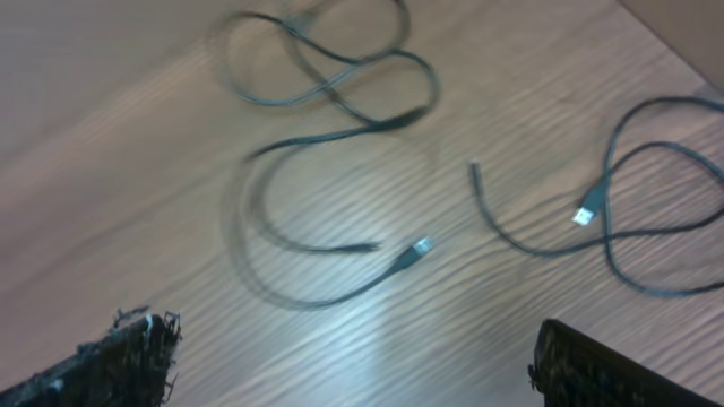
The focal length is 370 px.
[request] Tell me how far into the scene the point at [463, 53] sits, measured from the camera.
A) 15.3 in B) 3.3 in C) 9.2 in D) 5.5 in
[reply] A)
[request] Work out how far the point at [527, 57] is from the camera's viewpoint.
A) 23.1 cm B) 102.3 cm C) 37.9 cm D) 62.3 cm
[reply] C)
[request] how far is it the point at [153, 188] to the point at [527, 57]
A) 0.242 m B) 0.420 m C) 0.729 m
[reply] B)
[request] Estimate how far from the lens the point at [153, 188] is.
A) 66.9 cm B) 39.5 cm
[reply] B)
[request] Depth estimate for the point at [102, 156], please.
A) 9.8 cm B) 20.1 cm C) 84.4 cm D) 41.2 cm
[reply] D)
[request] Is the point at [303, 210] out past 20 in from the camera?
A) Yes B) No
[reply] B)
